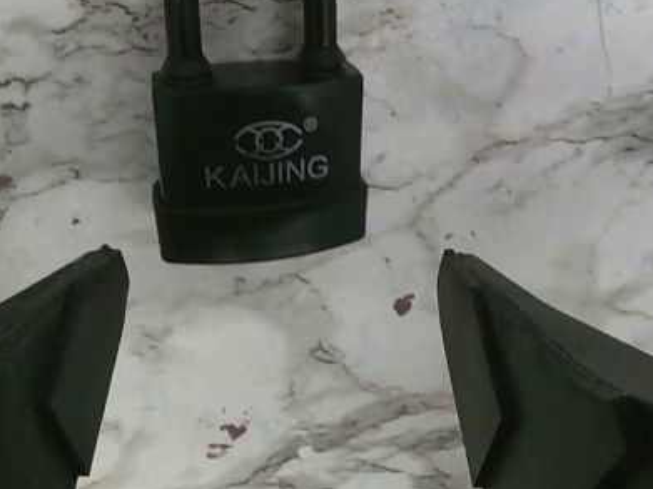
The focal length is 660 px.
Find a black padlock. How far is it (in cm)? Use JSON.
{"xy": [259, 139], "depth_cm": 16.0}
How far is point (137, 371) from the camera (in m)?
0.220
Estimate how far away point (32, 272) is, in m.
0.193
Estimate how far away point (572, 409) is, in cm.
7.7
